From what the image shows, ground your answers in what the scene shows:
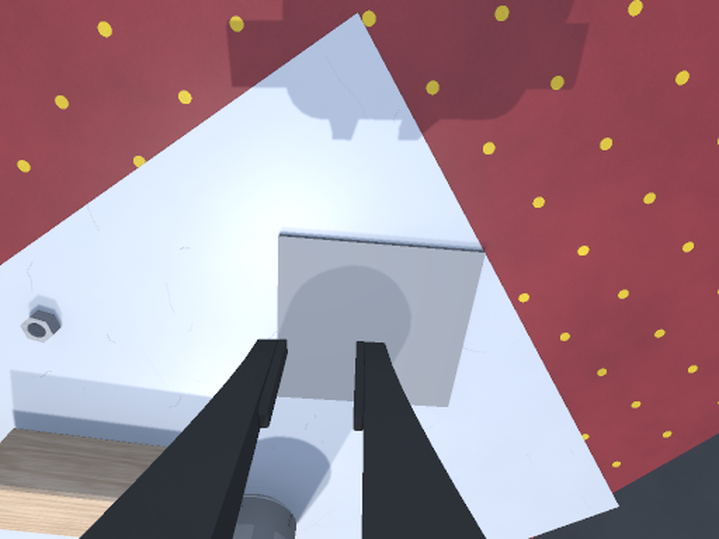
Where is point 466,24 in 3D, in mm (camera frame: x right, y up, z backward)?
(39, 88, -157)

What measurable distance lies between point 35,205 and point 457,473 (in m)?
0.259

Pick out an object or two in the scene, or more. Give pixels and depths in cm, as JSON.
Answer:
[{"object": "block", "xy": [65, 479], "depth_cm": 22.1}, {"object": "tile", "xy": [372, 308], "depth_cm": 20.6}, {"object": "nut", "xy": [37, 330], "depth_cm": 21.0}]

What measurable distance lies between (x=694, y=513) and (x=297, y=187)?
0.545m

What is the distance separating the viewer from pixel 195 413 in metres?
0.239

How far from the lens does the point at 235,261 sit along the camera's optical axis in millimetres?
198

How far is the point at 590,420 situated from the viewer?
245 millimetres

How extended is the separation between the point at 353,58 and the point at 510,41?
5.8 centimetres

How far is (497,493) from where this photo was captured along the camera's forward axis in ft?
0.890

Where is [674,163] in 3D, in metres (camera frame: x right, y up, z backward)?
(0.130, 0.044, -0.180)

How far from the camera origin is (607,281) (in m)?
0.205

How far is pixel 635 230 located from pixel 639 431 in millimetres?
129

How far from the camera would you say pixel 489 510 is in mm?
279

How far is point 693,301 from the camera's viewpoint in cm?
21.0

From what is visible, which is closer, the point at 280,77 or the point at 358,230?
the point at 280,77

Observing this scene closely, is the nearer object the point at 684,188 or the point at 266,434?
the point at 684,188

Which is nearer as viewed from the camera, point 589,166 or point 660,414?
point 589,166

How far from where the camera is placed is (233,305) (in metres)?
0.208
